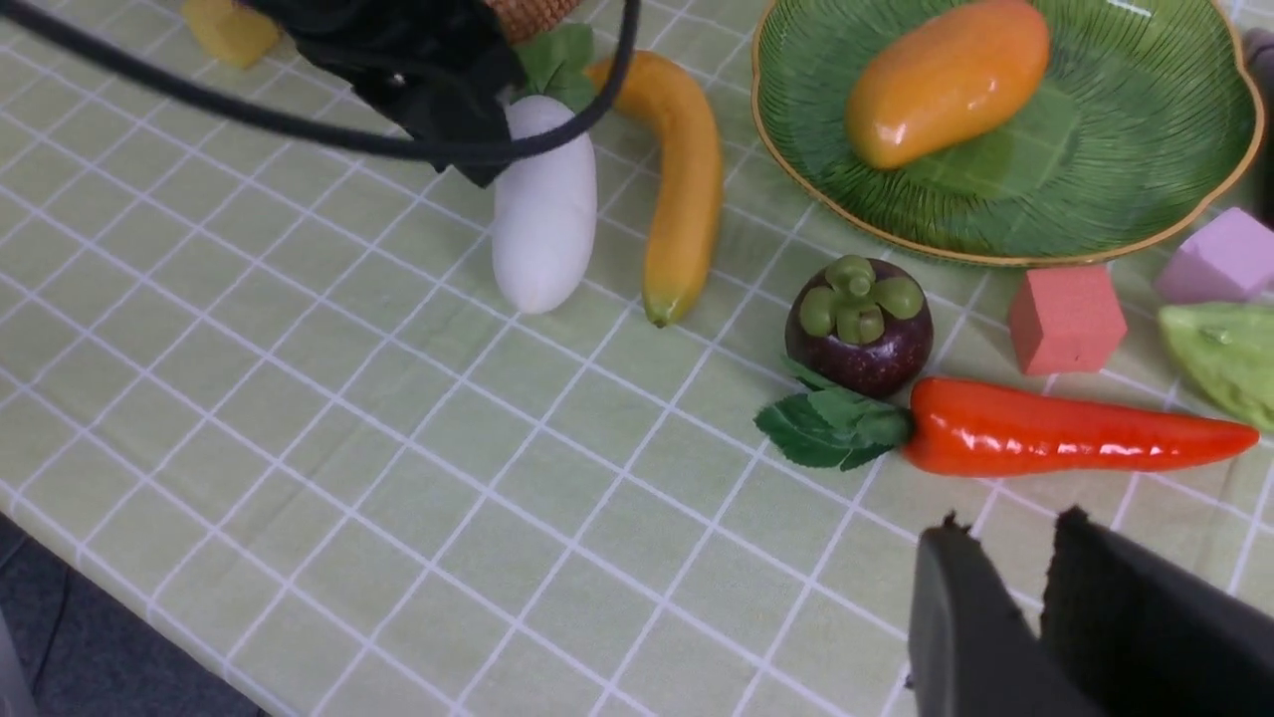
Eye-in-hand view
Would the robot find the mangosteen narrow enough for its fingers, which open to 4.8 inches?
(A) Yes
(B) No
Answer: A
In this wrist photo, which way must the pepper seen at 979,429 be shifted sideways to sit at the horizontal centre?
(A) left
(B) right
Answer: A
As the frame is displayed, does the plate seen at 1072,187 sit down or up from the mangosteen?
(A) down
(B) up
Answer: B
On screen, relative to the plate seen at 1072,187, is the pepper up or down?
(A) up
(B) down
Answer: B
